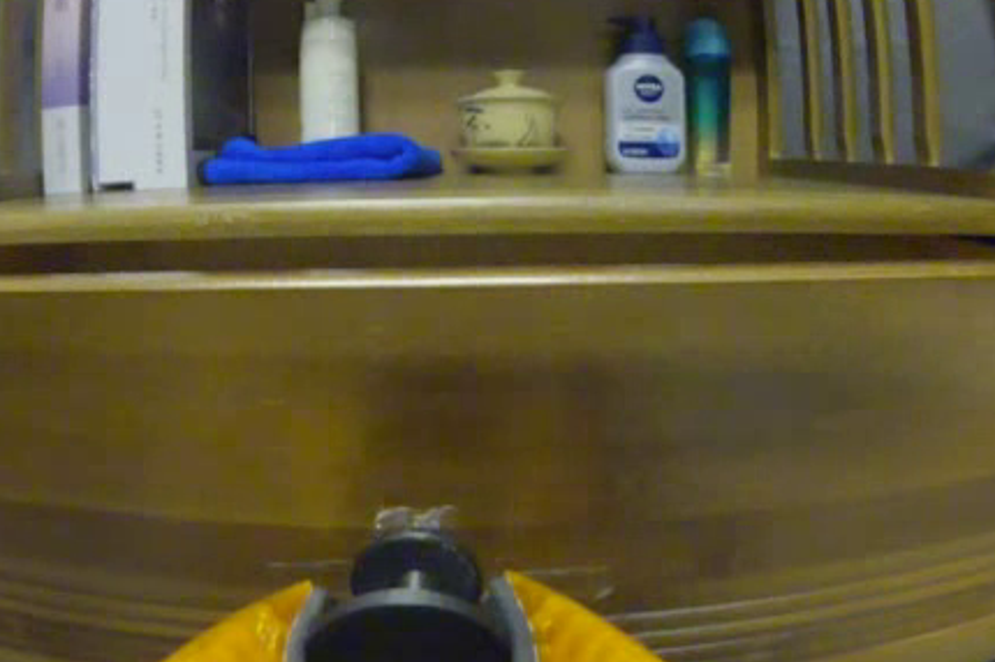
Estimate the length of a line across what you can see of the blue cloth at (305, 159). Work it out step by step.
Physical size ≈ 14.7 cm
Edges: (206, 161), (438, 157)
Size in pixels = √((438 - 206)² + (161 - 157)²) = 232 px
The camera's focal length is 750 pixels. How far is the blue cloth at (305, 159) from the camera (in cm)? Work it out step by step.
Distance from the camera = focal length × physical size / size in pixels = 750 × 14.7 / 232 = 47.5 cm
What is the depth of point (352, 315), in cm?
13.6
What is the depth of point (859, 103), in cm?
40.4
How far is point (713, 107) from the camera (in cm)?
55.9
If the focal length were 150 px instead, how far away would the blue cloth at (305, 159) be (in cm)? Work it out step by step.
Distance from the camera = focal length × physical size / size in pixels = 150 × 14.7 / 232 = 9.5 cm
